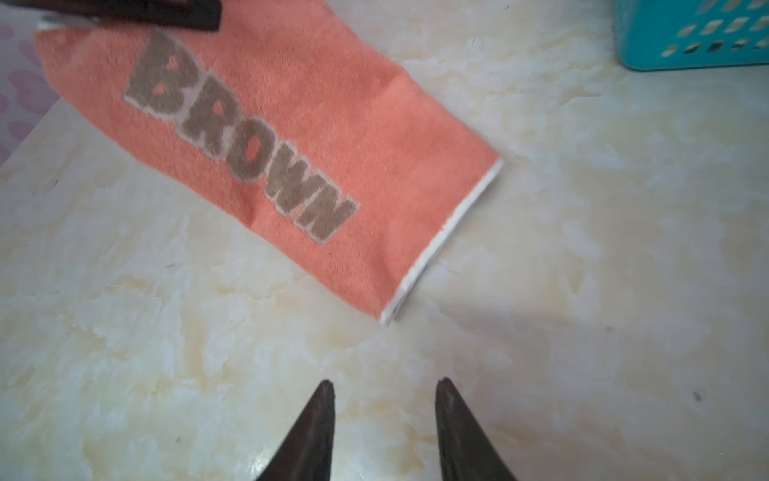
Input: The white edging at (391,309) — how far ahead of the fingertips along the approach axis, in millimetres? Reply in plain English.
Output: The approach-axis offset between the TCP and the white edging at (391,309) is 66 millimetres.
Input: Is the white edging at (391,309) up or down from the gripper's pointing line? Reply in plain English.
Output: In the gripper's own frame, pointing straight at the white edging at (391,309) requires the gripper to move down.
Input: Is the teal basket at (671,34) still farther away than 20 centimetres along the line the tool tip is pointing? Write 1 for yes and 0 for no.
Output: 0
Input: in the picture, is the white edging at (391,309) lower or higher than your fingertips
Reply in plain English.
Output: In the picture, the white edging at (391,309) appears higher than the fingertips.
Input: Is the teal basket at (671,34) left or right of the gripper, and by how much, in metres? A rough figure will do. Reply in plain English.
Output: Lining my fingers up with the teal basket at (671,34) takes a sideways move of 0.17 metres right.
